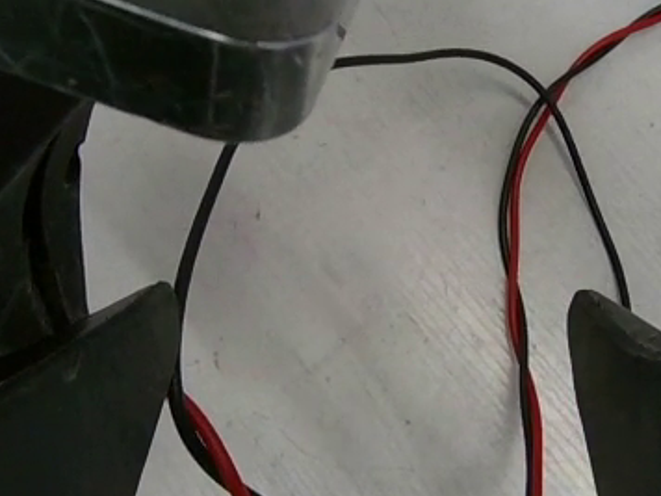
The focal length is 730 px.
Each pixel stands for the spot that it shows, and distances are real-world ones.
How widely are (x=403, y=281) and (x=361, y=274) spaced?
0.054ft

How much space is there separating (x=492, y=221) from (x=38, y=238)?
181 mm

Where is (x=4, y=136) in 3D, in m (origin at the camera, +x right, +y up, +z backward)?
(-0.037, 0.013, -0.086)

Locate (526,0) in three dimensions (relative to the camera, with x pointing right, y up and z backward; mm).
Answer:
(81, 102, -291)

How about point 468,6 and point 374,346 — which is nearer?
point 374,346

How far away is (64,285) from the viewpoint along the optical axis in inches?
5.88

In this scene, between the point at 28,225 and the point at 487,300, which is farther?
the point at 487,300

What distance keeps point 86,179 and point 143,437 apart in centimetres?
18.5

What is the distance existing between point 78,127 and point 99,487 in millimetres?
62

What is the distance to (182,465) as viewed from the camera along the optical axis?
0.273 meters

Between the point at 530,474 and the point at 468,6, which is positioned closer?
the point at 530,474

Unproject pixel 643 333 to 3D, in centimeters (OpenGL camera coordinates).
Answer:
(5.1, -1.4, -11.4)

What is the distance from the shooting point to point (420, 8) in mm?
295

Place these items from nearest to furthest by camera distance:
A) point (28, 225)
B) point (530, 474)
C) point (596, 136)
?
point (28, 225)
point (530, 474)
point (596, 136)

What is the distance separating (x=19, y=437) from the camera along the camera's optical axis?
0.092 metres

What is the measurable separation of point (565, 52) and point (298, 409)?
0.175m

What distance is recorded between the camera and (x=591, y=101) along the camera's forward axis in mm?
279

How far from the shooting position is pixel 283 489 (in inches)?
10.51

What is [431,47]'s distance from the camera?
29.2 centimetres

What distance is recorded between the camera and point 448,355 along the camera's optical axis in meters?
0.268

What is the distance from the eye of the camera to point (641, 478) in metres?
0.105

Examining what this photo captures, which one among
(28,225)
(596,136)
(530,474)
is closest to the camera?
(28,225)

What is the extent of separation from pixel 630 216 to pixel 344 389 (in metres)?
0.127
